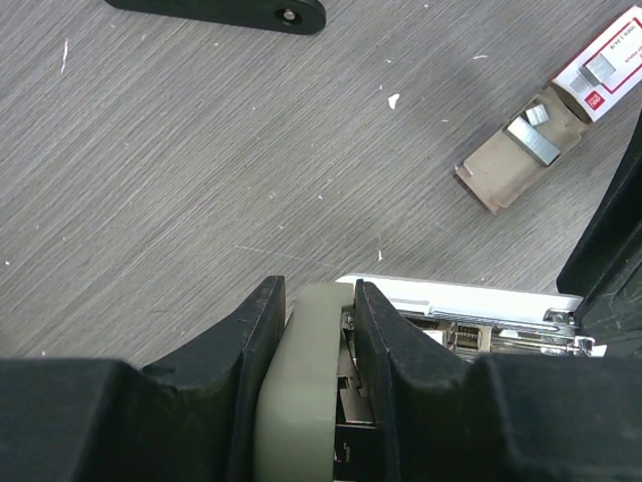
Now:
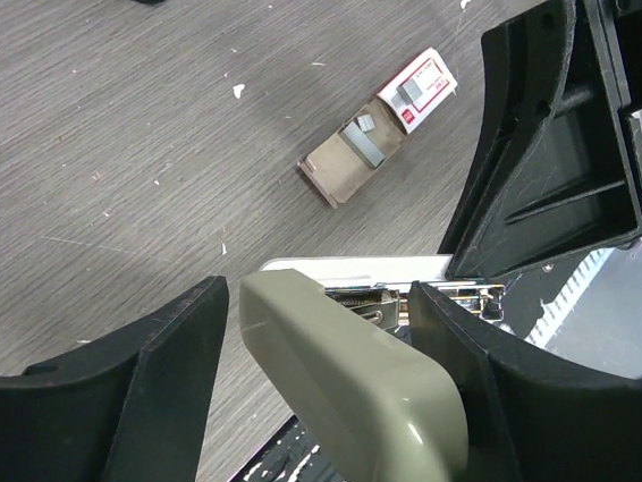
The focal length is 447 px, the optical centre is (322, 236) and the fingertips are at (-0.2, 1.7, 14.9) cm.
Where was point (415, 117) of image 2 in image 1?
[605, 99]
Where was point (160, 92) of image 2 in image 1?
[321, 114]
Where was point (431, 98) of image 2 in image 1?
[632, 71]
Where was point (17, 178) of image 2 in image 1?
[218, 201]
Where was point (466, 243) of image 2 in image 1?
[602, 287]
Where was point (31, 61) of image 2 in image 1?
[223, 106]
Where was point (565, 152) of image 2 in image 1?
out of view
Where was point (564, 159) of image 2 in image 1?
out of view
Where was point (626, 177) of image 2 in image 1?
out of view
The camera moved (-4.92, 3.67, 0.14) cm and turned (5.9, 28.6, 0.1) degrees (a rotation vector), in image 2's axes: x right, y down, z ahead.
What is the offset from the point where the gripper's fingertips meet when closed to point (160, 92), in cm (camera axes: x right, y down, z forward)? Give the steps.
In image 1: (321, 114)
Lens distortion: small
Without the rotation = (321, 114) rotated by (-5.9, -28.6, -0.1) degrees = (80, 150)
Disparity in x = 80 - 160 = -80 px
Pixels from centre = 80 - 322 = -242 px
Depth = (focal length * move right - pixels from centre * move ahead) / disparity = (447 * (-4.92) - (-242) * 0.14) / (-80) = (-2199.24 - (-33.88)) / (-80) = -2165.36 / (-80) = 27.1 cm
Right of the camera = (x - centre x) * depth / focal length = (160 - 322) * 27.1 / 447 = -9.8 cm
Down from the camera = (y - centre y) * depth / focal length = (92 - 236) * 27.1 / 447 = -8.7 cm
Offset = (right, down, depth) - fingertips = (-9.8, -8.7, 27.1) - (-0.2, 1.7, 14.9) = (-9.6, -10.4, 12.2) cm
Between the fingers? no
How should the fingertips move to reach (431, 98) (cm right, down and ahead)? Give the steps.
In image 1: (632, 71)
Lens distortion: small
Without the rotation = (632, 71) rotated by (-5.9, -28.6, -0.1) degrees = (366, 145)
Disparity in x = 366 - 431 = -65 px
Pixels from centre = 366 - 322 = 44 px
Depth = (focal length * move right - pixels from centre * move ahead) / disparity = (447 * (-4.92) - 44 * 0.14) / (-65) = (-2199.24 - 6.16) / (-65) = -2205.4 / (-65) = 33.9 cm
Right of the camera = (x - centre x) * depth / focal length = (431 - 322) * 33.9 / 447 = 8.3 cm
Down from the camera = (y - centre y) * depth / focal length = (98 - 236) * 33.9 / 447 = -10.5 cm
Offset = (right, down, depth) - fingertips = (8.3, -10.5, 33.9) - (-0.2, 1.7, 14.9) = (8.5, -12.2, 19.0) cm
Between the fingers? no
